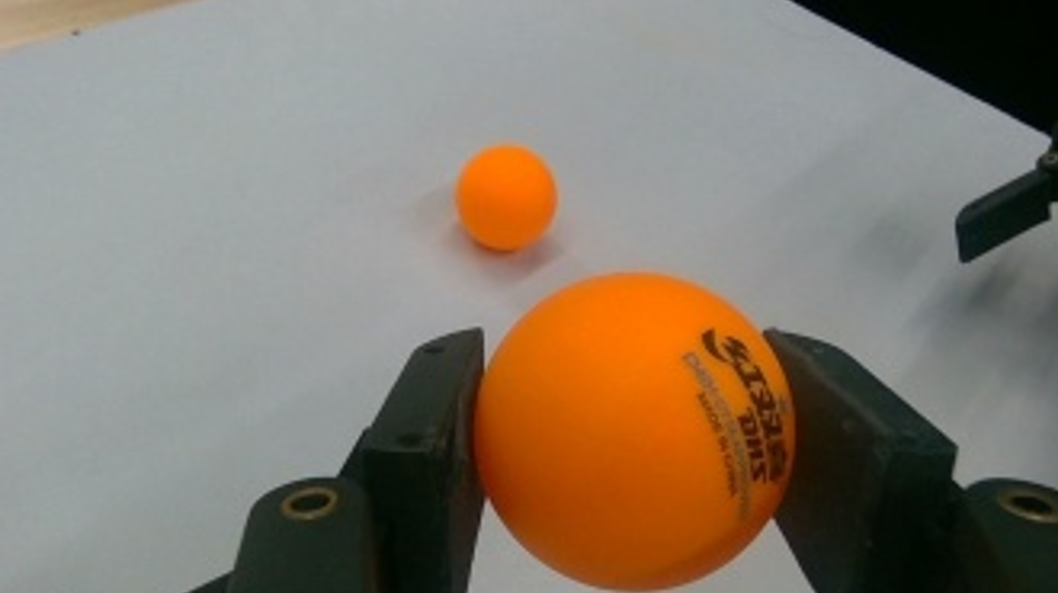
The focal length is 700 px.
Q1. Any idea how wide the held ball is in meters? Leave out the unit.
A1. 0.038

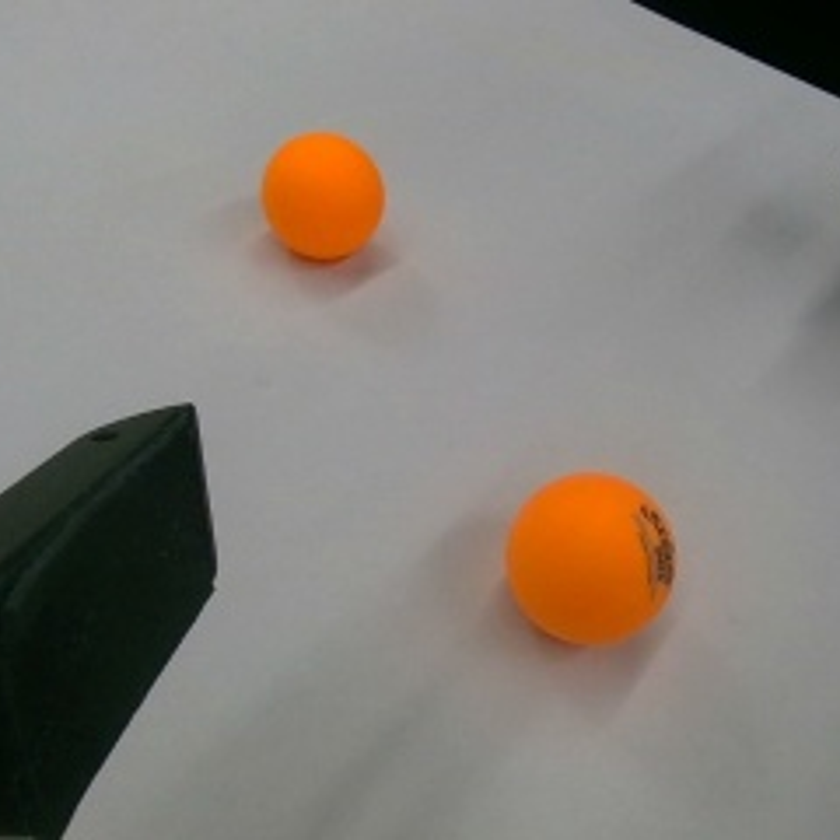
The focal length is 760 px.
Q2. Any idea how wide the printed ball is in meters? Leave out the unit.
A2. 0.038

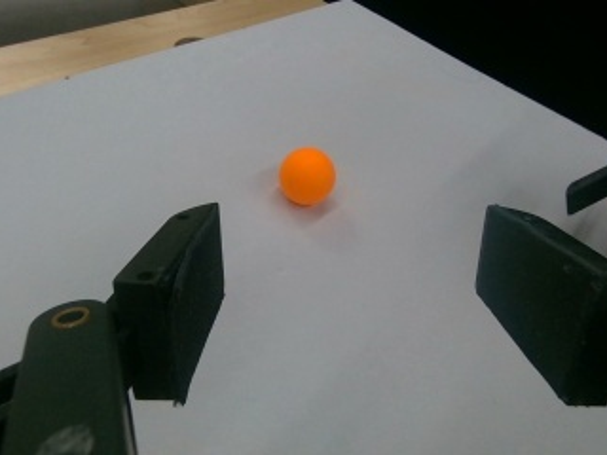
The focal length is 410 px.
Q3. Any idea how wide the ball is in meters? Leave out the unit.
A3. 0.041

